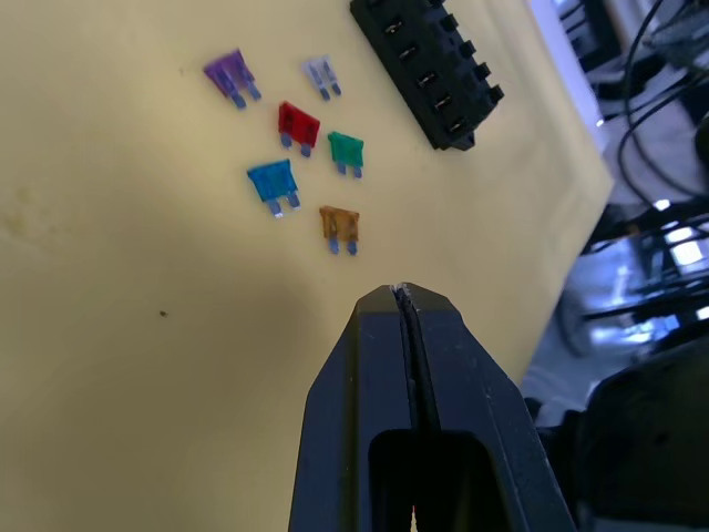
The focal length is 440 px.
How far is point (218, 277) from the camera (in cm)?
13.9
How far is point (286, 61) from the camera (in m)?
0.196
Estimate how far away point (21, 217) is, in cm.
11.1
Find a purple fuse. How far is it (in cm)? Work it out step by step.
Pixel: (229, 75)
Endpoints: (220, 58), (245, 106)
Apparent span = √((245 - 220)² + (106 - 58)²) = 54 px
Physical span ≈ 2.0 cm
Distance from the camera = focal length · physical span / apparent span = 440 · 2.0 / 54 = 16.3 cm
